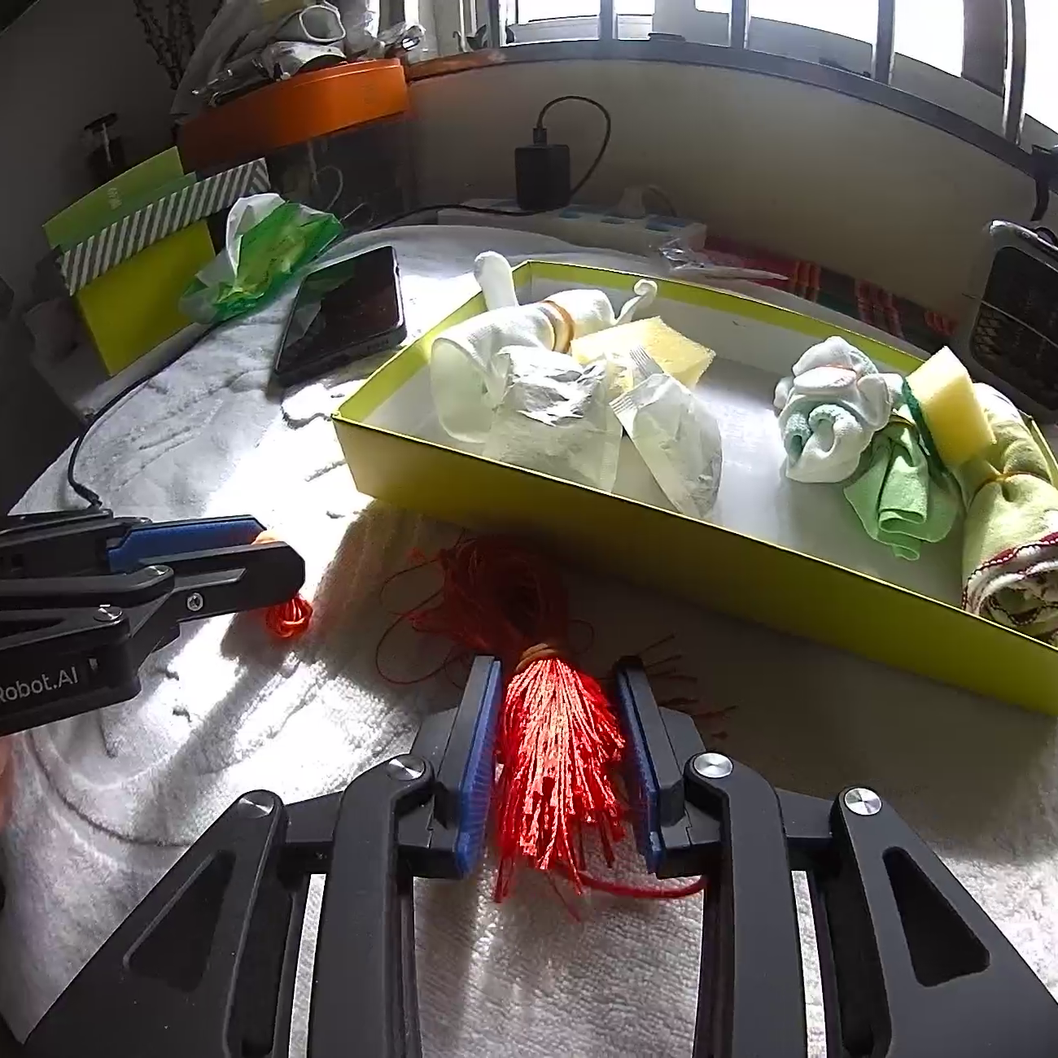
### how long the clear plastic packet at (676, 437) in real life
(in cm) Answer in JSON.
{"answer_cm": 4.6}

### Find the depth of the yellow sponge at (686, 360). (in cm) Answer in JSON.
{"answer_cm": 16.6}

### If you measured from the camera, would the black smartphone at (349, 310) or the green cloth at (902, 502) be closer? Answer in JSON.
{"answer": "green cloth"}

